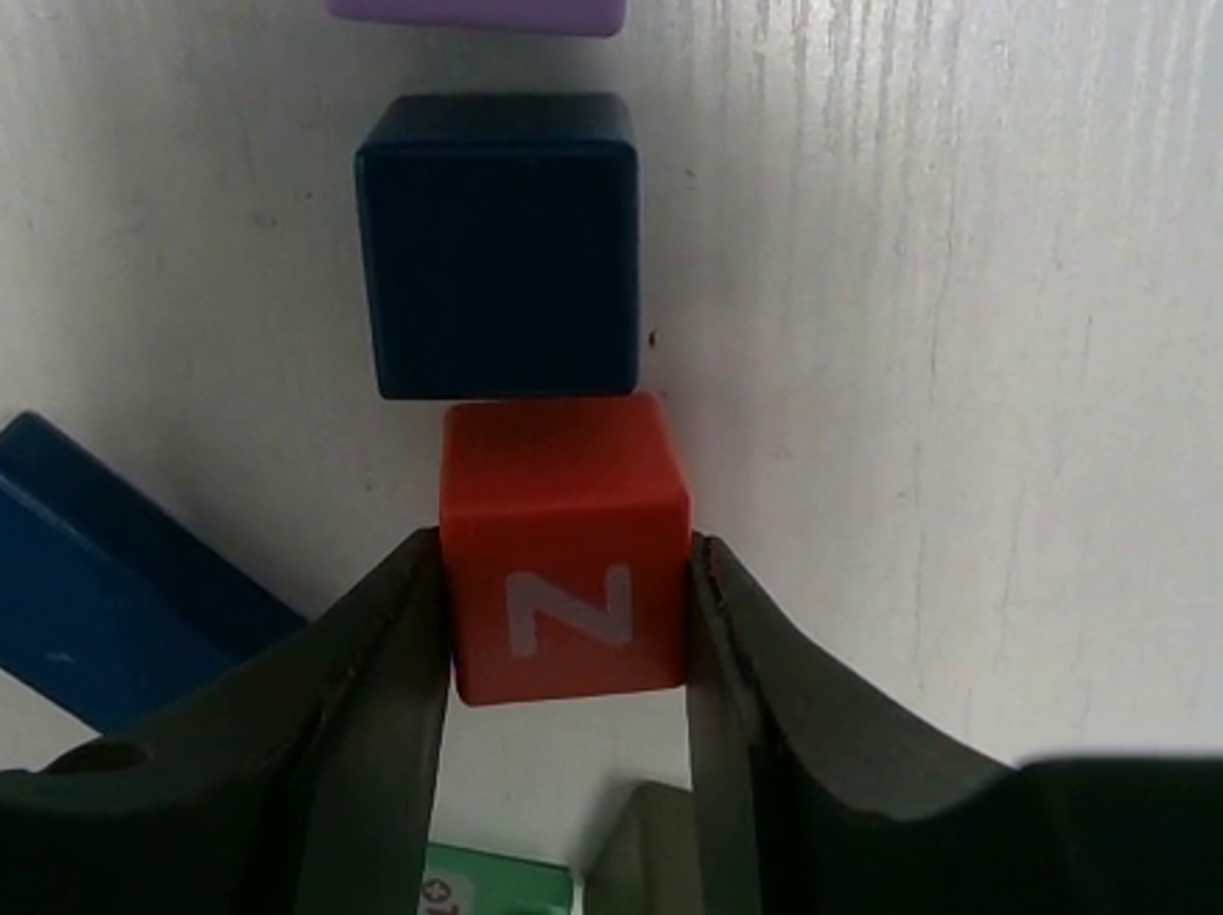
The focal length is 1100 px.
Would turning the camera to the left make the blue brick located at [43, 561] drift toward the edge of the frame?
no

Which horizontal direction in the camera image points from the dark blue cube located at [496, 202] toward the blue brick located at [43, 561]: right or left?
left

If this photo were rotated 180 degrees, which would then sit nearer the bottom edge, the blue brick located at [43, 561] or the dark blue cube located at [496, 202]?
the dark blue cube

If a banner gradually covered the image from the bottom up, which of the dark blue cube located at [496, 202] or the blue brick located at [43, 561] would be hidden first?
the blue brick

